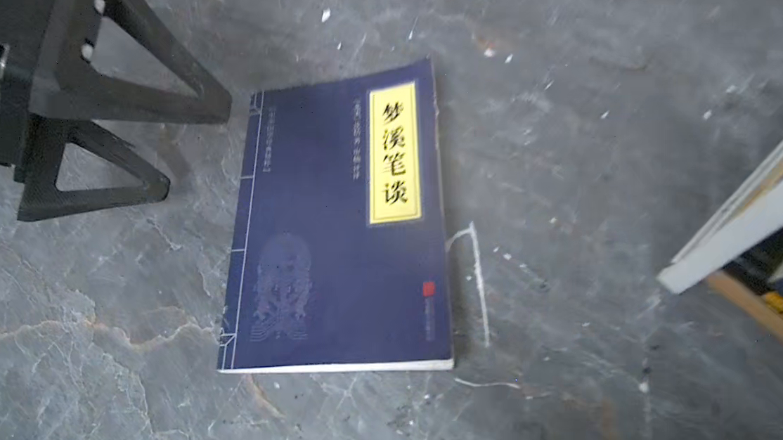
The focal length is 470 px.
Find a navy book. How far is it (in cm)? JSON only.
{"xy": [339, 283], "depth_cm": 26.8}
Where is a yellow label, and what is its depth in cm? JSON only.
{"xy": [395, 163], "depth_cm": 29.1}
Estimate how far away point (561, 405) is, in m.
0.238
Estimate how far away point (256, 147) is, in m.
0.320
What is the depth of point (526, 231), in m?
0.276
